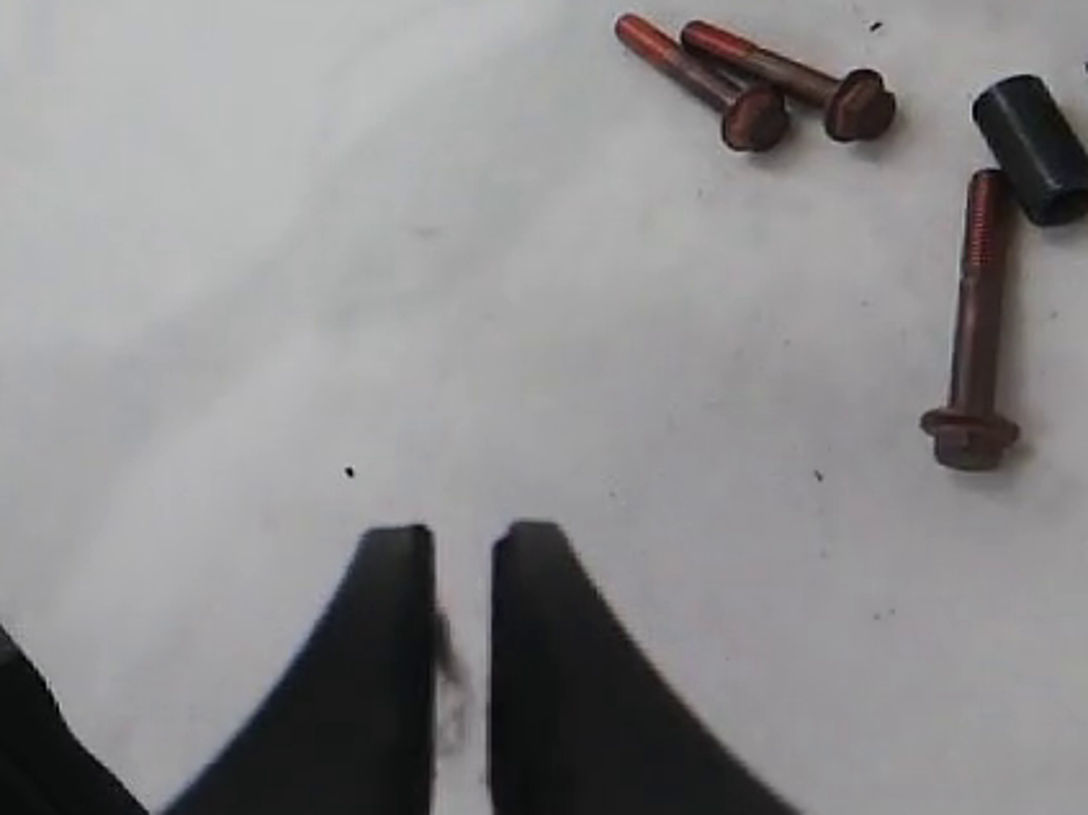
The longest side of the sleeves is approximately 3.8 cm.
